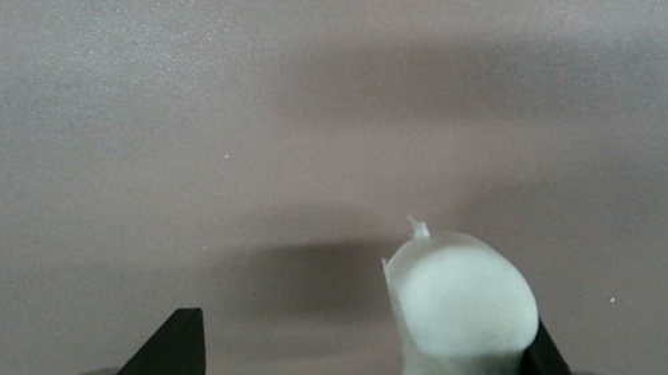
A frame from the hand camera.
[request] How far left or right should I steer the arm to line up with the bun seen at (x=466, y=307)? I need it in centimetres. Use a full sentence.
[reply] The off-center distance of the bun seen at (x=466, y=307) from the gripper centerline is 3.0 cm right.
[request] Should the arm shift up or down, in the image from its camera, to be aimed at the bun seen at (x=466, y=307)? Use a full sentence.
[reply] In my own camera frame, to point at the bun seen at (x=466, y=307) I have to go up.
